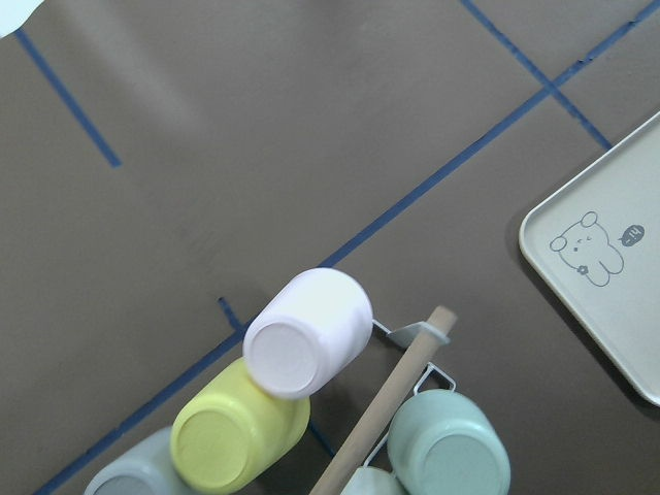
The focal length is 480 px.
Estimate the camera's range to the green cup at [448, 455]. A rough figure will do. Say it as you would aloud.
Thirty centimetres.
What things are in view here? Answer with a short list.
Pastel cups, rack with wooden rod, tray, blue tape
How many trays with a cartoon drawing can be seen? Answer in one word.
One
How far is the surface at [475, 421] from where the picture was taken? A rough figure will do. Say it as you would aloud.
Thirty-one centimetres.
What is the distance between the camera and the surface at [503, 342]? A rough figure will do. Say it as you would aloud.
Forty-five centimetres.
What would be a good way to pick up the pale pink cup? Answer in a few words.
Grip gently around its sides
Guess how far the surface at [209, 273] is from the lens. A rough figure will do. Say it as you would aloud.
Forty-five centimetres.
